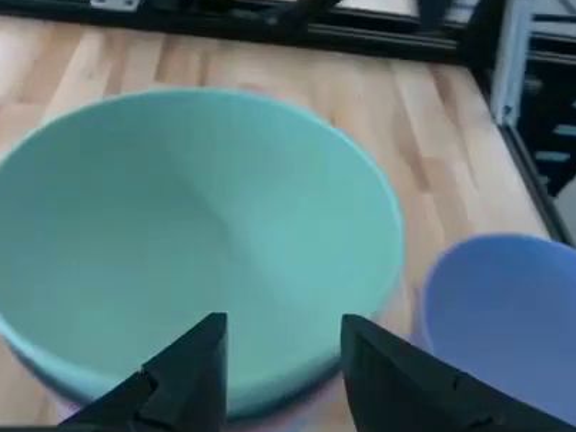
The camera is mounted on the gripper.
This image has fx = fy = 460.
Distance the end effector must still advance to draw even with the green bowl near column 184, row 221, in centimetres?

11.8 centimetres

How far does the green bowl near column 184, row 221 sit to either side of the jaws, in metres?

0.039 metres to the left

